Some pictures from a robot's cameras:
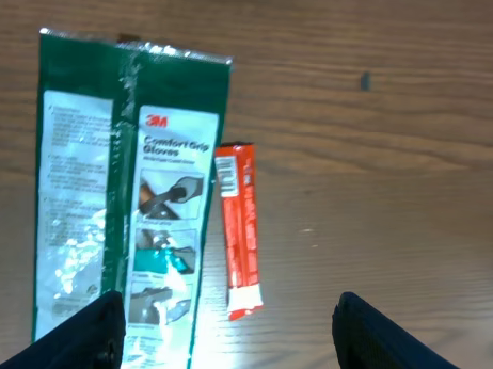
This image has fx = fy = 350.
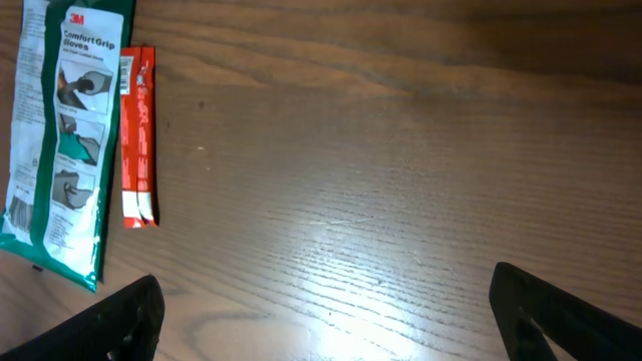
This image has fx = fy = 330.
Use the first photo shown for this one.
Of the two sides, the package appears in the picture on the left.
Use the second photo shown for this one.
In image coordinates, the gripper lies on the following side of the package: right.
